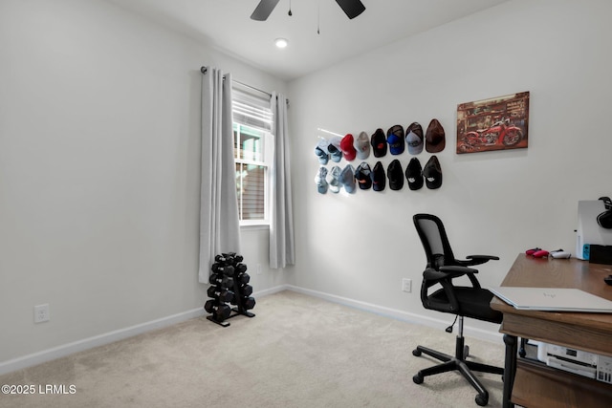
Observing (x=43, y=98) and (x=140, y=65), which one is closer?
(x=43, y=98)

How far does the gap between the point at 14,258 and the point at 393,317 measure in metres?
3.05

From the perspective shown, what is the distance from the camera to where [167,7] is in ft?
8.26

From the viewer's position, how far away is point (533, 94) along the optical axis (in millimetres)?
2289

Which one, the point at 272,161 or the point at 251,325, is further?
the point at 272,161

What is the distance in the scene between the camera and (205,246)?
9.72 feet

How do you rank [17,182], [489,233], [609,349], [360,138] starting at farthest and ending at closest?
[360,138] > [489,233] > [17,182] > [609,349]

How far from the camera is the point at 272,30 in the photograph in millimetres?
2840

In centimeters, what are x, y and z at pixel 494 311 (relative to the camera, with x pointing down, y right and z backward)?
(57, 99, -161)

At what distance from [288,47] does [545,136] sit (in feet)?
7.90

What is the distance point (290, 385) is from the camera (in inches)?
74.1

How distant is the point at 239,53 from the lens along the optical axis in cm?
331

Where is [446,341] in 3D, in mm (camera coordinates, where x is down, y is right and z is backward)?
(1108, 1128, -2467)

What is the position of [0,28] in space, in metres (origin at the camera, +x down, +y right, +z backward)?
(-1.14, -1.98, -1.99)

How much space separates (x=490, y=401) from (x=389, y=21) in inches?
114

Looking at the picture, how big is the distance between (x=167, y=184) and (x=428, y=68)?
263 centimetres

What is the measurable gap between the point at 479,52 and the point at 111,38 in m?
3.00

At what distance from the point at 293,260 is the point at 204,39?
262 centimetres

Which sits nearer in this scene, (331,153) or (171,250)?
(171,250)

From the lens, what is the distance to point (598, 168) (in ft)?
6.80

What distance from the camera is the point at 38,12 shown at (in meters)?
2.13

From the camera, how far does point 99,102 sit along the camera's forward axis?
2406 mm

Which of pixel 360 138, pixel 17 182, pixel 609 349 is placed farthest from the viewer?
pixel 360 138
